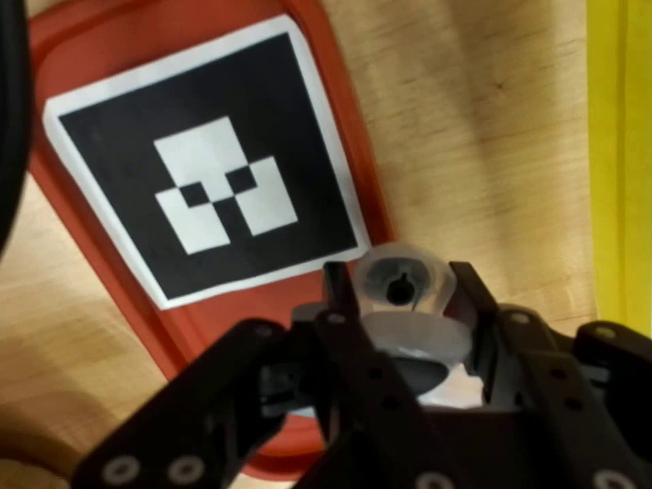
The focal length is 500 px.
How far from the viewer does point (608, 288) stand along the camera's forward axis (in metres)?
0.185

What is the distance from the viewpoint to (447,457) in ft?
0.244

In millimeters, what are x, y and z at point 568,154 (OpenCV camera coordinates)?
(90, -34, 189)

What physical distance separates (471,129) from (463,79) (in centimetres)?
1.8

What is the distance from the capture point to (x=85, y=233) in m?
0.192

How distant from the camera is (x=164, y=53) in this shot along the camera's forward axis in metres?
0.162

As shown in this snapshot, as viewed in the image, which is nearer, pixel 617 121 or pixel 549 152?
pixel 617 121

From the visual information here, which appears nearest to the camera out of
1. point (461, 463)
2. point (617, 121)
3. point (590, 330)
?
point (461, 463)

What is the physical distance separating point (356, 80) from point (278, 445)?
19.1cm

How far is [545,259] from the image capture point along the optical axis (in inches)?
8.41

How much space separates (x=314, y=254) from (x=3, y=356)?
0.158m

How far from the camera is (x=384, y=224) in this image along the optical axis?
0.199 m

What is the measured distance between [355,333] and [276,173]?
0.084 meters

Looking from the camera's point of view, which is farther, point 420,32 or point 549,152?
point 549,152

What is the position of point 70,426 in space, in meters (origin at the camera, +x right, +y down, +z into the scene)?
(-0.134, 0.096, 0.258)

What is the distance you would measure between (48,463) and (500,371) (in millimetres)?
262

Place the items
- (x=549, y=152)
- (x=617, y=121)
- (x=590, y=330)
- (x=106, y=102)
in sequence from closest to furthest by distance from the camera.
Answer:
1. (x=590, y=330)
2. (x=617, y=121)
3. (x=106, y=102)
4. (x=549, y=152)

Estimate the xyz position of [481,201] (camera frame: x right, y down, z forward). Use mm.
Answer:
(61, -17, 199)

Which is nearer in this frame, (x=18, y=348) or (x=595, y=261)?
(x=595, y=261)

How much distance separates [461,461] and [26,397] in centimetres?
24.1

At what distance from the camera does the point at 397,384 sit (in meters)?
0.095

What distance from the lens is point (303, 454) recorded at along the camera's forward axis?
0.265 m

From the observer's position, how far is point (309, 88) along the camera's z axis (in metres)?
0.169
